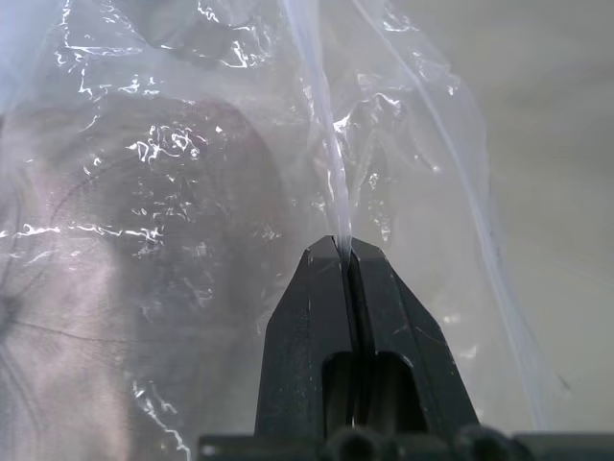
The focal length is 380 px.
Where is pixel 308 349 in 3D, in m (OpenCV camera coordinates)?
(0.000, 0.019, 0.063)

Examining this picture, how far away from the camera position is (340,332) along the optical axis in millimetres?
65

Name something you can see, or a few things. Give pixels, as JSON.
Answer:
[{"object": "cap", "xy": [124, 250]}]

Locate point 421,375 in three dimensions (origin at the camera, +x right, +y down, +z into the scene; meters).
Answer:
(0.018, 0.023, 0.060)

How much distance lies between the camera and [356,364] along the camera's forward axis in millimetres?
64

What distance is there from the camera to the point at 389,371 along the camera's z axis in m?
0.063

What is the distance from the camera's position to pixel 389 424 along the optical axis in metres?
0.064

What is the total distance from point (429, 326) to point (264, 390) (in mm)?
31

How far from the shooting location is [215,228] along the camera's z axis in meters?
0.120

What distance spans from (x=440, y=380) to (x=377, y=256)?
0.097ft

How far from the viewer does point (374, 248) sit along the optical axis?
0.289ft

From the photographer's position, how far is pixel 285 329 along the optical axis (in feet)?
0.219

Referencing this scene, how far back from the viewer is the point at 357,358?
64mm
